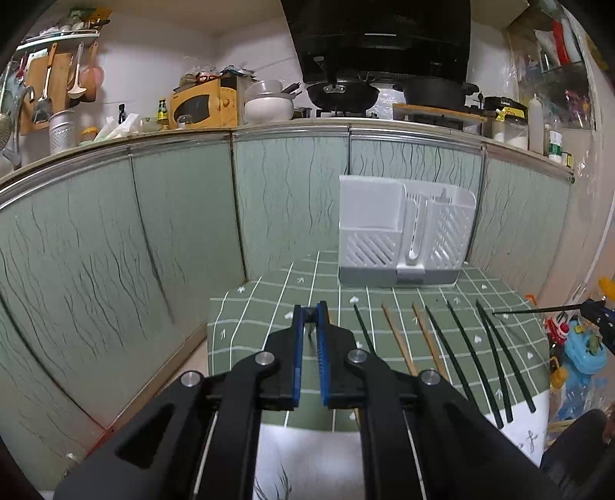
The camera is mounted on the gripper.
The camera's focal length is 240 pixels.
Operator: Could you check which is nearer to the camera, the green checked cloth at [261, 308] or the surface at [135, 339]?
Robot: green checked cloth at [261, 308]
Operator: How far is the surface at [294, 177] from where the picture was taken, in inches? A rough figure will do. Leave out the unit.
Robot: 31
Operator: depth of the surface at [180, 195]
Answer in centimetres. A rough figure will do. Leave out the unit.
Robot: 64
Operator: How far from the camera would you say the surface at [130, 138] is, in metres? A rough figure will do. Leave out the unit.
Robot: 0.41
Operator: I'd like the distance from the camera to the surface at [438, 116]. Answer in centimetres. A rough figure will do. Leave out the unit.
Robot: 74
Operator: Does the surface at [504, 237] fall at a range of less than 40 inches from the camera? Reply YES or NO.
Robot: YES
